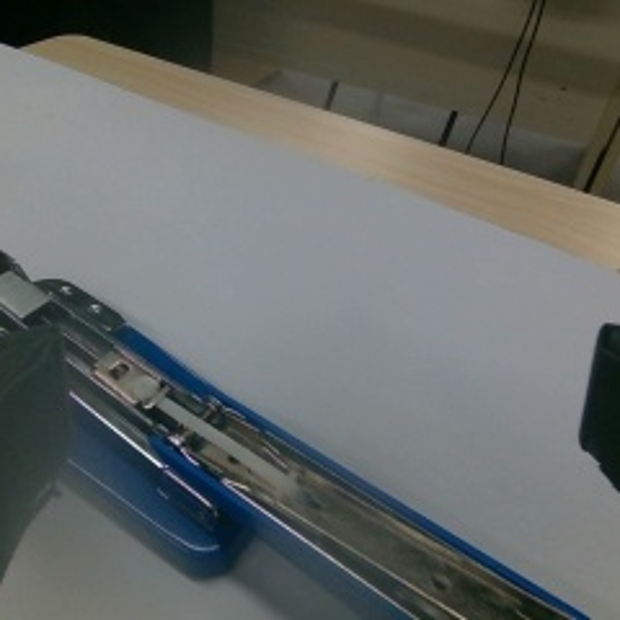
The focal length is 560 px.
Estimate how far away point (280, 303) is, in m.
0.241
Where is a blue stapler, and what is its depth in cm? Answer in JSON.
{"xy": [207, 479], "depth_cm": 14.7}
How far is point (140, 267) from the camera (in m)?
0.257
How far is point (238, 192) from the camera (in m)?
0.303
